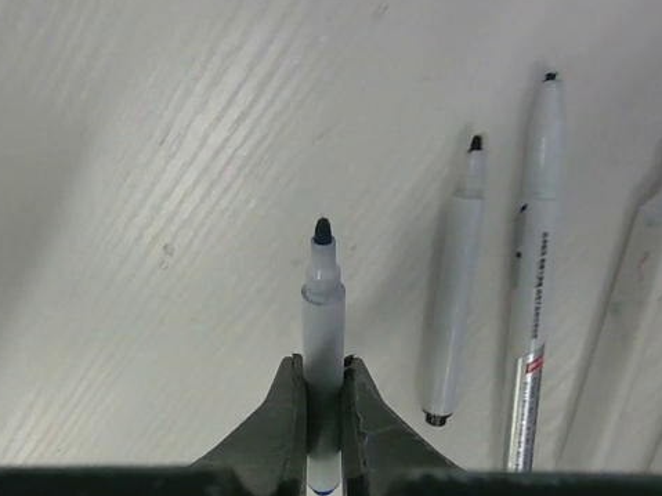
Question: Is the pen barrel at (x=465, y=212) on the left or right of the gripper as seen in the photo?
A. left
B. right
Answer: B. right

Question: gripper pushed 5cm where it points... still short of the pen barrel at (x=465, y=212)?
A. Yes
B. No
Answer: B. No

